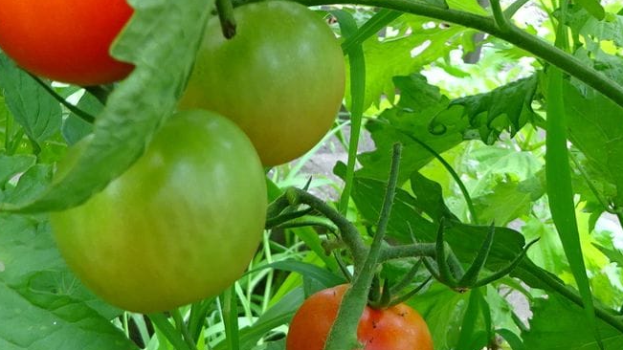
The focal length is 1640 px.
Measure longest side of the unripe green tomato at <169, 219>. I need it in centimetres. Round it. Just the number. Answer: 3
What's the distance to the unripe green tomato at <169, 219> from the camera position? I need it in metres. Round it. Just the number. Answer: 0.25
